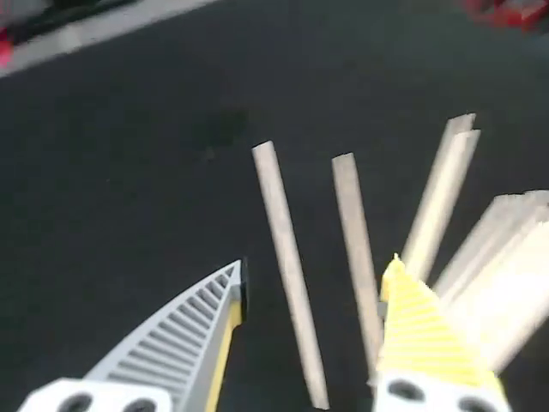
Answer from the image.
The spot at pixel [56, 289] closer than 140 mm to the lens? Answer: nope
What is the true 3D distance from the spot at pixel [94, 242] to the spot at pixel [329, 318]? Answer: 171 mm
How far is the spot at pixel [298, 130] from where the picture was taken? Answer: 315 mm
What distance separates the spot at pixel [94, 242] from the camera? Answer: 273 mm
So which is further, the spot at pixel [103, 350] or the spot at pixel [383, 41]? Answer: the spot at pixel [383, 41]
distance from camera to the spot at pixel [525, 123]? Answer: 332 mm
600 mm: is the spot at pixel [329, 318] farther than that from the camera? Answer: nope
